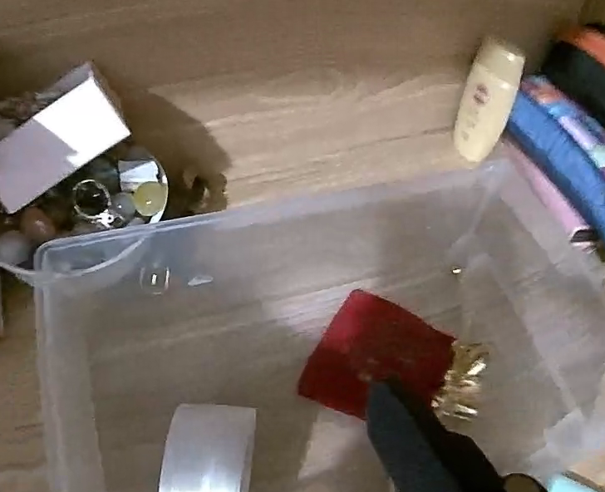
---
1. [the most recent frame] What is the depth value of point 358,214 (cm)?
approx. 26.0cm
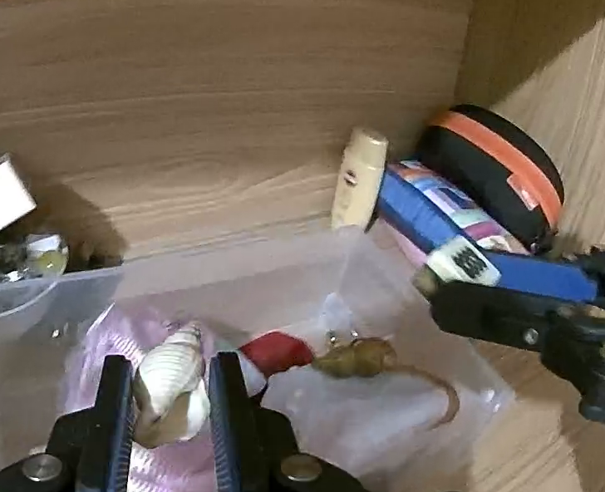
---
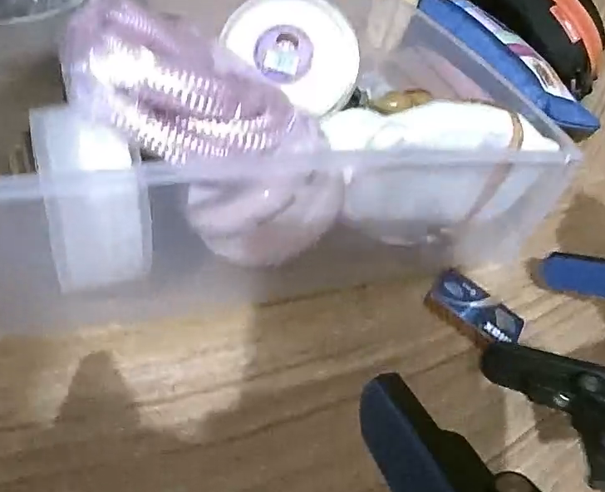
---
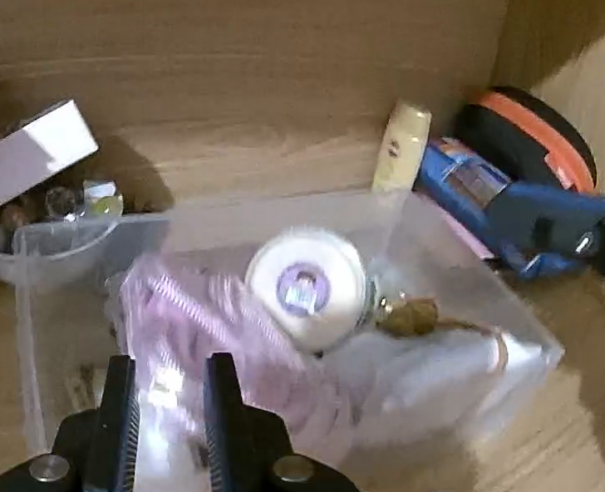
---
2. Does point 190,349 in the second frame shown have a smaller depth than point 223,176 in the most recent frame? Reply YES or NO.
YES
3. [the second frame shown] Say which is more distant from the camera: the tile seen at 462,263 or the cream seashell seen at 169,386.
the tile
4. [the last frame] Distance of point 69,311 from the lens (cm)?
approx. 28.3cm
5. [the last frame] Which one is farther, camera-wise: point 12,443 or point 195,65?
point 195,65
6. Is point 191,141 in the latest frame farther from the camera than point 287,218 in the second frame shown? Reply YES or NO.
NO
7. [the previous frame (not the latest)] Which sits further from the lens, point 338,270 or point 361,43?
point 361,43
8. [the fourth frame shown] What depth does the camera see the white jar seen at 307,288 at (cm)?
approx. 27.0cm
